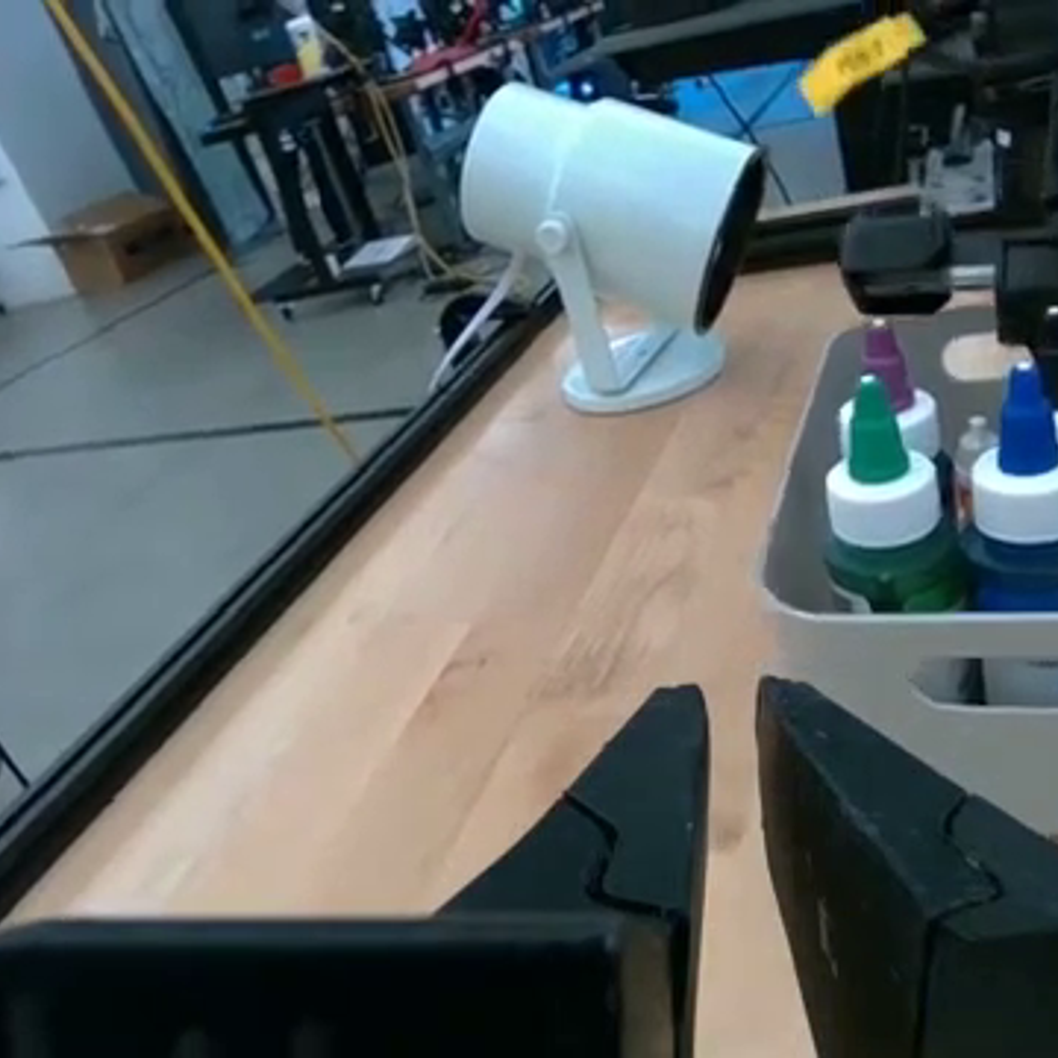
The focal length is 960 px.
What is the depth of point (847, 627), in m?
0.23
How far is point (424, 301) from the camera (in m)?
3.88
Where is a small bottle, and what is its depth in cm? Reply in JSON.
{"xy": [897, 568], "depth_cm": 24.2}
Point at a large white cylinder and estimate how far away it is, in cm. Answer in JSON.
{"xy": [656, 186], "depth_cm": 50.8}
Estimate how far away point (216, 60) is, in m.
3.58
